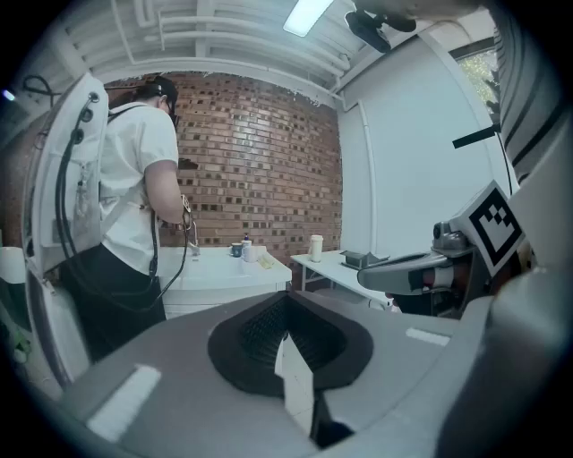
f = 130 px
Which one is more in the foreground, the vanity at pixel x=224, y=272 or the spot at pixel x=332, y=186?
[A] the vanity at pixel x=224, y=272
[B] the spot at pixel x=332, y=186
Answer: A
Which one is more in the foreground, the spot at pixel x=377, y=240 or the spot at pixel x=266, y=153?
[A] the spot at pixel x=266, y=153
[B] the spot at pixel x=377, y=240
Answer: B
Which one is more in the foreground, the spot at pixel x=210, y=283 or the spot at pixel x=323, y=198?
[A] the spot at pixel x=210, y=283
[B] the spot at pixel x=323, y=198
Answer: A
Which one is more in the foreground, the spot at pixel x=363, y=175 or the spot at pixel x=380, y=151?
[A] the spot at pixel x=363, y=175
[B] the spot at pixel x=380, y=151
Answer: B
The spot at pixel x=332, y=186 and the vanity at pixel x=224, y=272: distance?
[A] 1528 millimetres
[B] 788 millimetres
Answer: A
